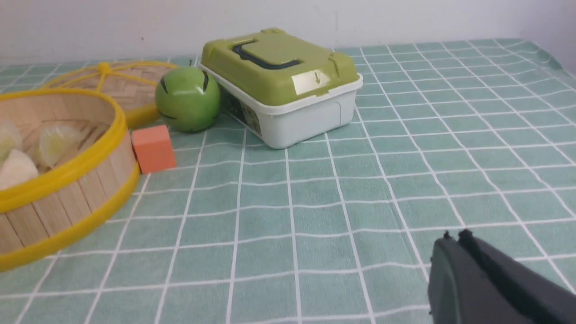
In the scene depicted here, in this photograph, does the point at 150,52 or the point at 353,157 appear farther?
the point at 150,52

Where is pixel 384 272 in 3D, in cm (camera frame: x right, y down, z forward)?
(6.5, 7.6, 30.5)

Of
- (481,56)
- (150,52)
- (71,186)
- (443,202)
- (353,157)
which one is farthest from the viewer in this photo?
(150,52)

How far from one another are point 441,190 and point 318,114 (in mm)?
157

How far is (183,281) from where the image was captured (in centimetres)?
30.6

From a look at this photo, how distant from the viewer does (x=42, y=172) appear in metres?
0.39

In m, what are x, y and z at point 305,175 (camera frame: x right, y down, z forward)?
(0.009, 0.006, 0.416)

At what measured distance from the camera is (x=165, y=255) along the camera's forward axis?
0.33 m

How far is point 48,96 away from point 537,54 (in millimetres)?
725

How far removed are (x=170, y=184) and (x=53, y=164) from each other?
109 mm

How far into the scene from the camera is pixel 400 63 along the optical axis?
0.68 meters

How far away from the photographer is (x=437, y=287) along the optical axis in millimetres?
98

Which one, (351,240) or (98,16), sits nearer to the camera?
(351,240)

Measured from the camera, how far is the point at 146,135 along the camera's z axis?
42.4 centimetres

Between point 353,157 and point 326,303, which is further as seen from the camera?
point 353,157

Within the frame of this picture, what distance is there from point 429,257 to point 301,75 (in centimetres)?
22.5

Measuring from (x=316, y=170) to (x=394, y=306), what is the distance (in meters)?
0.18

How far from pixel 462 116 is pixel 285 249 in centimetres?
31.3

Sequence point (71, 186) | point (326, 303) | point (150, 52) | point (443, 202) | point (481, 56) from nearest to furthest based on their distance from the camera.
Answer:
1. point (326, 303)
2. point (71, 186)
3. point (443, 202)
4. point (481, 56)
5. point (150, 52)

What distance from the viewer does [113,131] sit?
14.84 inches

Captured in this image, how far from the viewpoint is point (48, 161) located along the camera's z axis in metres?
0.40

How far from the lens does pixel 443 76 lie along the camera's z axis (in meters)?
0.62

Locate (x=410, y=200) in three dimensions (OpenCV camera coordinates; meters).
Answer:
(0.105, 0.028, 0.377)
